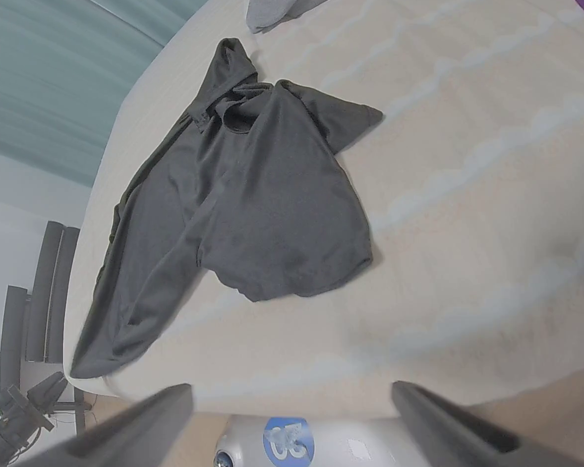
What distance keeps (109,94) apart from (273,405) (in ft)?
6.898

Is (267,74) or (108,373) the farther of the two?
(108,373)

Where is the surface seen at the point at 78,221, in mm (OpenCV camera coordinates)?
(-2006, -159, 1983)

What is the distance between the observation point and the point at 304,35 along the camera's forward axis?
286mm

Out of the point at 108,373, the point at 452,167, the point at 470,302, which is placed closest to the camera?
the point at 470,302

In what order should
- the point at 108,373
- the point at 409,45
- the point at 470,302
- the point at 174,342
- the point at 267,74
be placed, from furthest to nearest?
the point at 108,373
the point at 267,74
the point at 174,342
the point at 409,45
the point at 470,302

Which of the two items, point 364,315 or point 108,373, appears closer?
point 364,315

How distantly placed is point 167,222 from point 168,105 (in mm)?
367

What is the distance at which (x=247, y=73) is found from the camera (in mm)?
285

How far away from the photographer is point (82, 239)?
2.518ft

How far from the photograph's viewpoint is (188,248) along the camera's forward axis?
237mm

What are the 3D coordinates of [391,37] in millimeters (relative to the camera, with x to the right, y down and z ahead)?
(94, -187, 204)

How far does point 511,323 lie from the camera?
4.02 inches

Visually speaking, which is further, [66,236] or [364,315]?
[66,236]

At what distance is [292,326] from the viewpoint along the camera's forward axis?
17.7 centimetres

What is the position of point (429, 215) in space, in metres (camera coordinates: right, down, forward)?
(0.082, -0.012, 0.144)

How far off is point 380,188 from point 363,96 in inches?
3.61

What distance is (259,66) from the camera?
0.324 metres

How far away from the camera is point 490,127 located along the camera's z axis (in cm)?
13.3

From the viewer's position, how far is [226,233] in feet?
0.723

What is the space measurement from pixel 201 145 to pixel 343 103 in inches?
8.02

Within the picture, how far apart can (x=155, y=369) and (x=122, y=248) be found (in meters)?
0.253

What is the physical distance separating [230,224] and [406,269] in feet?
0.483
